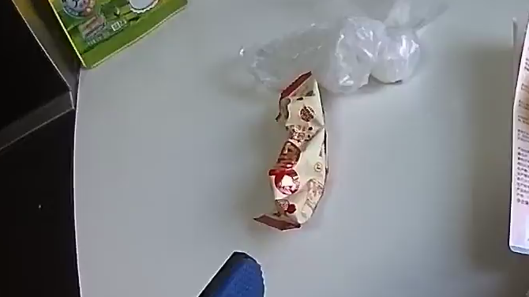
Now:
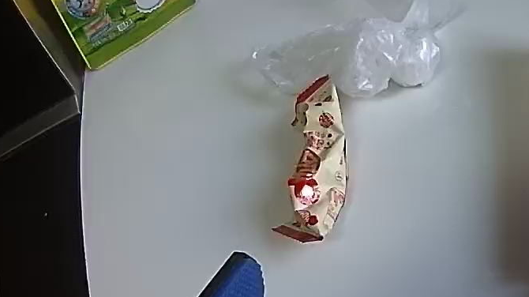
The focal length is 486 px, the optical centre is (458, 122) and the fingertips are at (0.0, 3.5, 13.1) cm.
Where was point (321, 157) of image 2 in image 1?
[301, 149]
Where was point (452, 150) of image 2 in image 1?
[429, 143]
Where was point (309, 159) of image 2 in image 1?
[290, 151]
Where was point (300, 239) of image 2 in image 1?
[279, 227]
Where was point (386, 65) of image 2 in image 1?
[366, 61]
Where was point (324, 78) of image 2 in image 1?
[307, 74]
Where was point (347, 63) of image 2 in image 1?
[328, 60]
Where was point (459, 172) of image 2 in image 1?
[436, 165]
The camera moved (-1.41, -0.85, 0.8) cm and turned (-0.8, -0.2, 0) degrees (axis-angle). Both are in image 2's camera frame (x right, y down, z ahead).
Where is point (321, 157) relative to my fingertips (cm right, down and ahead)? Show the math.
Same point in image 1: (301, 149)
Lens distortion: too large to triangulate
Estimated depth ≈ 28.3 cm
Right of the camera ≈ -8.2 cm
Down from the camera ≈ 2.1 cm
From the fingertips = (right, down, depth) - fingertips = (-8.2, 2.1, 28.3) - (0.0, 3.5, 13.1) = (-8.2, -1.4, 15.2) cm
If I closed now, would that point be between the fingertips? no
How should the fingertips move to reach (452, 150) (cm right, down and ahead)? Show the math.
Same point in image 1: (429, 143)
Lens distortion: small
With the camera's turn undone = (429, 143) rotated by (0.8, 0.2, 0) degrees = (431, 136)
Disparity in x = 431 - 452 = -21 px
Pixels from centre = 431 - 458 = -27 px
Depth = (focal length * move right - pixels from centre * move ahead) / disparity = (486 * (-1.41) - (-27) * 0.8) / (-21) = (-685.26 - (-21.6)) / (-21) = -663.66 / (-21) = 31.6 cm
Right of the camera = (x - centre x) * depth / focal length = (452 - 458) * 31.6 / 486 = -0.4 cm
Down from the camera = (y - centre y) * depth / focal length = (150 - 122) * 31.6 / 486 = 1.8 cm
From the fingertips = (right, down, depth) - fingertips = (-0.4, 1.8, 31.6) - (0.0, 3.5, 13.1) = (-0.4, -1.7, 18.5) cm
If I closed now, would that point be between the fingertips? no
